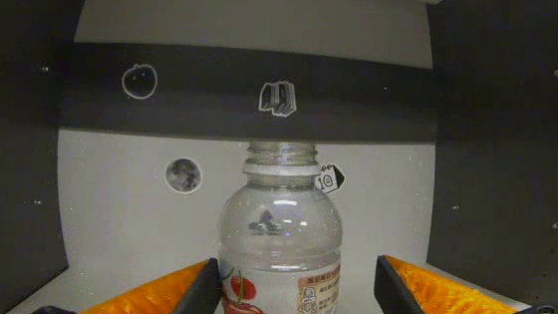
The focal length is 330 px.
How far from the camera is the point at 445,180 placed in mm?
369

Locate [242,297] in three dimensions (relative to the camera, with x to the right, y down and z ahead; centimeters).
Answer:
(-1.7, 7.1, 13.0)

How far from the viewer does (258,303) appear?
12.7 cm

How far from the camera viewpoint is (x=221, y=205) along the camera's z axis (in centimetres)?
34.0

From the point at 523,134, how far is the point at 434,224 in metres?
0.20

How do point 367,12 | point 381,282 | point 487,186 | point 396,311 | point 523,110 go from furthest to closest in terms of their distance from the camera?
point 367,12 → point 487,186 → point 523,110 → point 381,282 → point 396,311

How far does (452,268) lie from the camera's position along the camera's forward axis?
0.34 metres

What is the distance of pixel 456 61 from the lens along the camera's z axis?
1.088ft

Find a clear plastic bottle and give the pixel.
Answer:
(280,276)

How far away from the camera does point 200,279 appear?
13.2cm

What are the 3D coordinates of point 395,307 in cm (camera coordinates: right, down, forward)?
(4.7, 7.5, 11.8)

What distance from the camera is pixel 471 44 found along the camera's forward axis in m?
0.30

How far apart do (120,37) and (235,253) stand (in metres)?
0.30

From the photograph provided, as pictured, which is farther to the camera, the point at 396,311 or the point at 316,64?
the point at 316,64

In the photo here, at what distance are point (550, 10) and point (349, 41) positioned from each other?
0.23m

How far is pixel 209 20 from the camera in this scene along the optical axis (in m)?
0.32

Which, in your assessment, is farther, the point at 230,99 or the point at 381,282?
the point at 230,99

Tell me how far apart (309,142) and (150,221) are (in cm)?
20.1
